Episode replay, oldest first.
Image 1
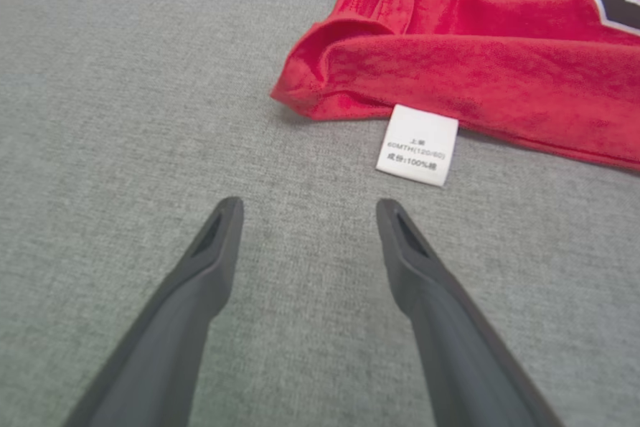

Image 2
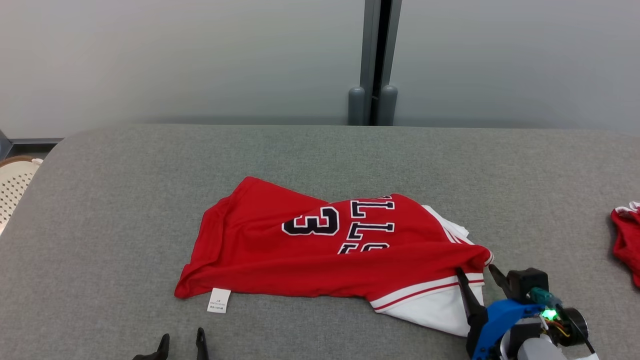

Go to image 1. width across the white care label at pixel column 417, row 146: 2.7 cm
